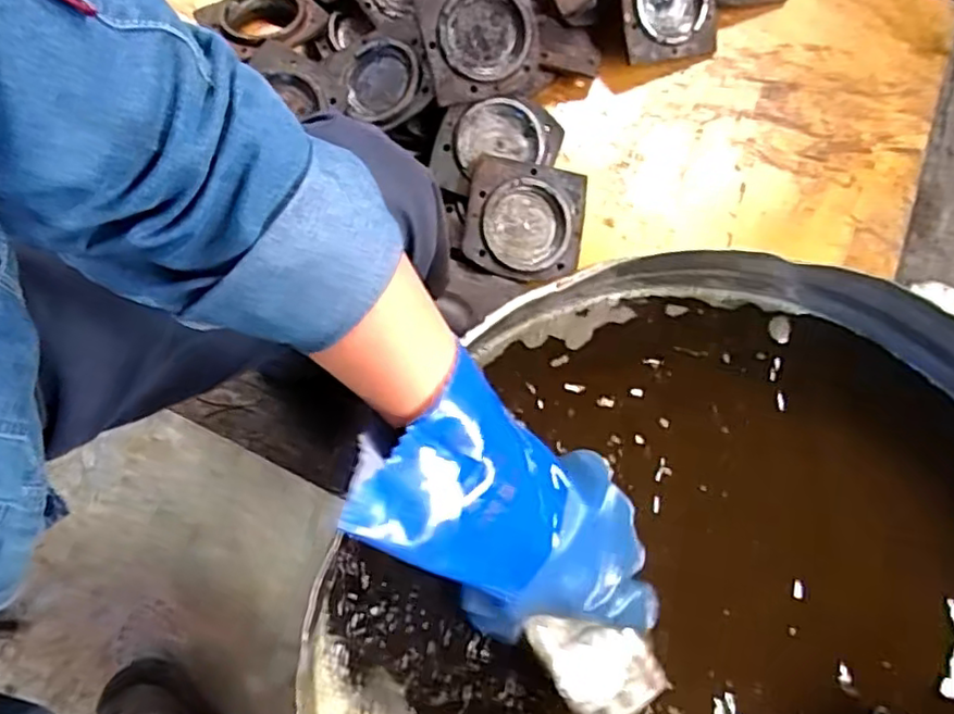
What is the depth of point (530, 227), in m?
0.833
